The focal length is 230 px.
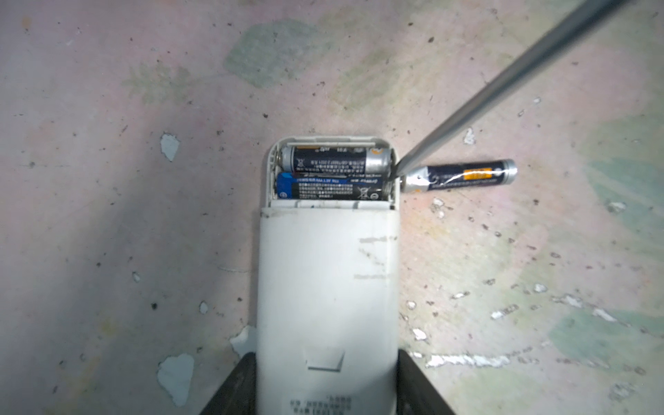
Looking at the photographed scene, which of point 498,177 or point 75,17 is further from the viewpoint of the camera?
point 75,17

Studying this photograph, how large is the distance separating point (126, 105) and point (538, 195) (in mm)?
194

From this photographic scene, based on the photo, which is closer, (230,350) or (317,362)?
(317,362)

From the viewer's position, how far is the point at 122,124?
4.55 inches

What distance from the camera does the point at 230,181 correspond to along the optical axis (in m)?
0.109

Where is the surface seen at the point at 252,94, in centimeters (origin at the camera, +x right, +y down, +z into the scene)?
(-3.4, -5.9, 11.0)

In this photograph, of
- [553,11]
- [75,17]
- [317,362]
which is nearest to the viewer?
[317,362]

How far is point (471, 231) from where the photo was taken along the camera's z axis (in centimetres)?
9.9

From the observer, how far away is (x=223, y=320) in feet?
0.345

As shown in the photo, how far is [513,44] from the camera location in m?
0.102

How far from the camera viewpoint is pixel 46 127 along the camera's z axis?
0.391 feet

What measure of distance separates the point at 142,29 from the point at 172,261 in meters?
0.110

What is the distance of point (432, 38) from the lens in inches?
4.12

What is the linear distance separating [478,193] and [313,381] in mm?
96

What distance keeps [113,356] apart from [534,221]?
196 millimetres

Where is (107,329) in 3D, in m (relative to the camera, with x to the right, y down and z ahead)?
(-0.102, 0.045, 0.110)

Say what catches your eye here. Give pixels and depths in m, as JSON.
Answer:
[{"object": "white remote control", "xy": [325, 287], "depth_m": 0.083}, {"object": "loose battery", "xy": [463, 176], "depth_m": 0.094}]

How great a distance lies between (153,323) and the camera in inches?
4.25
